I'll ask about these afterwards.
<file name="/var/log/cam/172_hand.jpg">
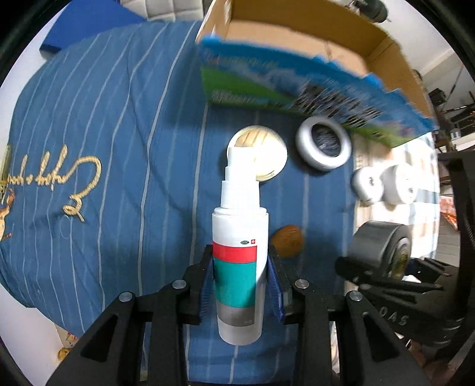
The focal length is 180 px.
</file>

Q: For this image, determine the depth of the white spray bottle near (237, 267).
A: about 9.5 cm
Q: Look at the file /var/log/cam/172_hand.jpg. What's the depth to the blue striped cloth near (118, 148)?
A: about 21.6 cm
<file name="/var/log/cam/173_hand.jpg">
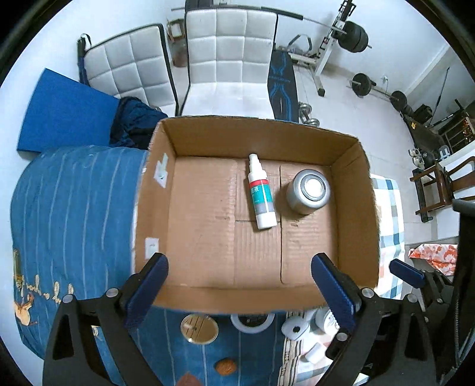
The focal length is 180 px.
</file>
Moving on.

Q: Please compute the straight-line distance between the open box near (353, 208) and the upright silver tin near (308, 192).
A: about 9.6 cm
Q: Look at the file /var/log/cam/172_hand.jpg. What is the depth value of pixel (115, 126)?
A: about 21.6 cm
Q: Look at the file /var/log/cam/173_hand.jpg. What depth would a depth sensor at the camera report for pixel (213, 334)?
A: about 24.3 cm
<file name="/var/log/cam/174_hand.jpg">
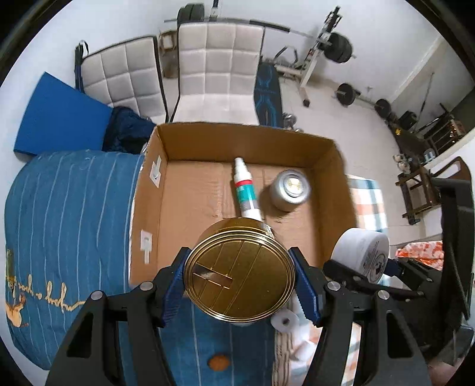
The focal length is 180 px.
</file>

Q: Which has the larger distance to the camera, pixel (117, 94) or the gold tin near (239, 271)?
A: pixel (117, 94)
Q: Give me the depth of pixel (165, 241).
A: about 31.0 cm
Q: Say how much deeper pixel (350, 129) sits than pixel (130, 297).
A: about 152.6 cm
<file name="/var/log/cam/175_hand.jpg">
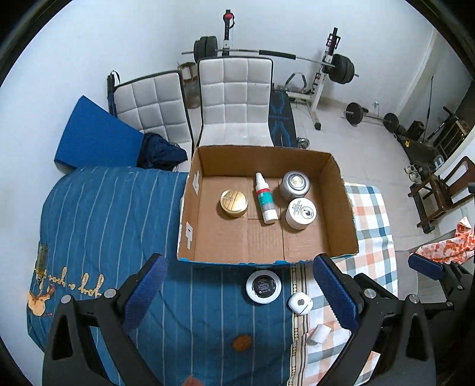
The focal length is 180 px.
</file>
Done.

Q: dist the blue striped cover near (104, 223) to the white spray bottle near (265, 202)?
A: about 44.1 cm
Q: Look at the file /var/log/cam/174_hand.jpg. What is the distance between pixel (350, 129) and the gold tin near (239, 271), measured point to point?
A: about 209.2 cm
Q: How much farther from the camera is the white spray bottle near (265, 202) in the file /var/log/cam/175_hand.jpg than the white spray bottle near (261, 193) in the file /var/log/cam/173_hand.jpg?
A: 12.5 cm
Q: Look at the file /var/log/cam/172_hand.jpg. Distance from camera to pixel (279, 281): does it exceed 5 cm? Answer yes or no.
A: yes
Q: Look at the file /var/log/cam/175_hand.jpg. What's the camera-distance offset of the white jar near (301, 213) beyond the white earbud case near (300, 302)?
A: about 6.8 cm
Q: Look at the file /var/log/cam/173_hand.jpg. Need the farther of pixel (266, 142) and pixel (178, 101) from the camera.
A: pixel (178, 101)
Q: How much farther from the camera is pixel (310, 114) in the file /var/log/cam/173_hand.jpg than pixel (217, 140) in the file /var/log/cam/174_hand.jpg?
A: 95.5 cm
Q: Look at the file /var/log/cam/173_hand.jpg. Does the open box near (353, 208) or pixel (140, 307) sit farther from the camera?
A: the open box near (353, 208)
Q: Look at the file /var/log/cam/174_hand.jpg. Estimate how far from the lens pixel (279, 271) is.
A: about 9.3 cm
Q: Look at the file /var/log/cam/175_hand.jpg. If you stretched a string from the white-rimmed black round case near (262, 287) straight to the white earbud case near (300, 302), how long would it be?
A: about 9.2 cm
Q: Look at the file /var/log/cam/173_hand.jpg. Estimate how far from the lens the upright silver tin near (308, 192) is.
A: about 28.2 cm
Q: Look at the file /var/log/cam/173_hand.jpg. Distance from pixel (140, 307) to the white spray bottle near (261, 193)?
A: about 25.7 cm
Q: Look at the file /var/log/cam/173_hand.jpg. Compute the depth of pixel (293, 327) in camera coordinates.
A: about 26.0 cm
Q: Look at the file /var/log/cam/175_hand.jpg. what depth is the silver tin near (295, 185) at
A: about 41.7 cm
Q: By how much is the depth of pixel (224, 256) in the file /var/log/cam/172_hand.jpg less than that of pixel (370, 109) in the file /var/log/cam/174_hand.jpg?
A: 178.0 cm
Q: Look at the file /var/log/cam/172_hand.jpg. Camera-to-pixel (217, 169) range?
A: about 22.6 cm
